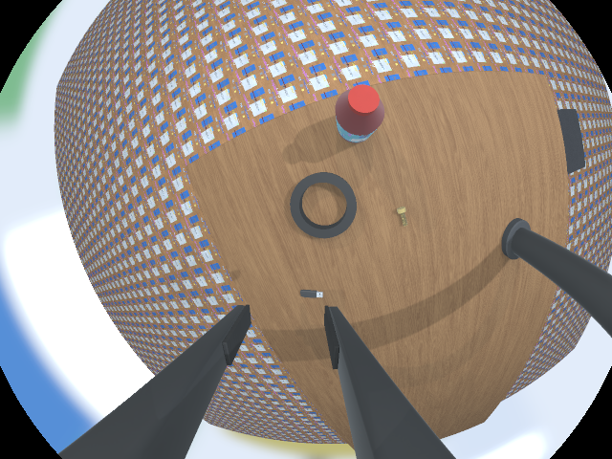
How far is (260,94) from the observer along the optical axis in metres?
1.049

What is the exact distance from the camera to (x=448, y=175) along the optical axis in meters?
0.295

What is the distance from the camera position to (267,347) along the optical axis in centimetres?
165.7

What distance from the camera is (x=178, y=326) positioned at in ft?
6.081

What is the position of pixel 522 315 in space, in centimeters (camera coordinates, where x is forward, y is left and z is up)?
(33.4, -63.9, -25.2)

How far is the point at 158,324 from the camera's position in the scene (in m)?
1.962

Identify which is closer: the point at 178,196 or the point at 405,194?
the point at 405,194

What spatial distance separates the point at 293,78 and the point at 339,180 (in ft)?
3.486

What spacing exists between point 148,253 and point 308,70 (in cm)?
202.0

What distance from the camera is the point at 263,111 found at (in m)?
1.081

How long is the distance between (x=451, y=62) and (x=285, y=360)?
5.644ft

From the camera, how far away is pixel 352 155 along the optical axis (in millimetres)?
317

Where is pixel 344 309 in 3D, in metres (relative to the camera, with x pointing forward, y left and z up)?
(0.406, -0.080, -0.166)

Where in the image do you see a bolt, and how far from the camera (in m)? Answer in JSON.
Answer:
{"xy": [403, 214], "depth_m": 0.320}

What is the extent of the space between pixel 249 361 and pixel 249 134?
2170 millimetres

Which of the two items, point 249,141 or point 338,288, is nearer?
point 249,141

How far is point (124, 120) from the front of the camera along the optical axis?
1.234 m

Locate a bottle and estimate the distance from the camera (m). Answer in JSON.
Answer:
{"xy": [360, 105], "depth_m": 0.166}

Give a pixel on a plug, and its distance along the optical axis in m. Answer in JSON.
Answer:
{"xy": [311, 294], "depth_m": 0.398}

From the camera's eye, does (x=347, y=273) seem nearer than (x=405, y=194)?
No
